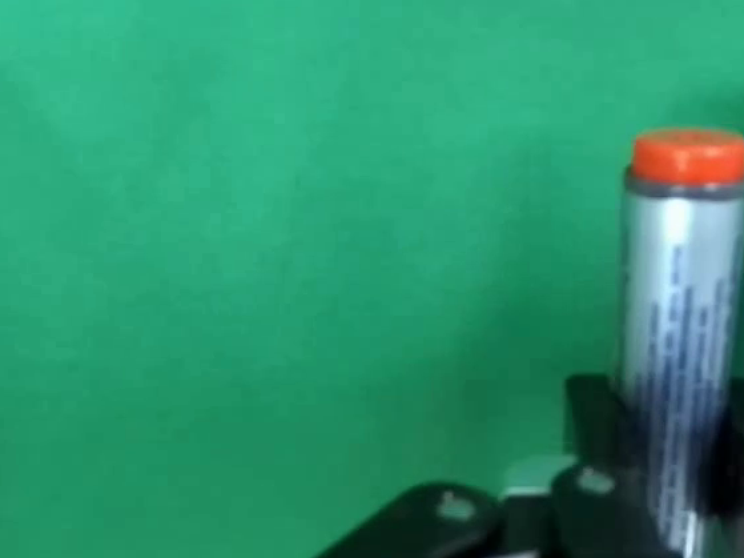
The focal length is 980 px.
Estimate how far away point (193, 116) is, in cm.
18.2
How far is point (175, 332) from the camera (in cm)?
19.7
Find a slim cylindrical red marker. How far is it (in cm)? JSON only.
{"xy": [683, 298], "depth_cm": 14.8}
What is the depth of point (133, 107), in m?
0.181
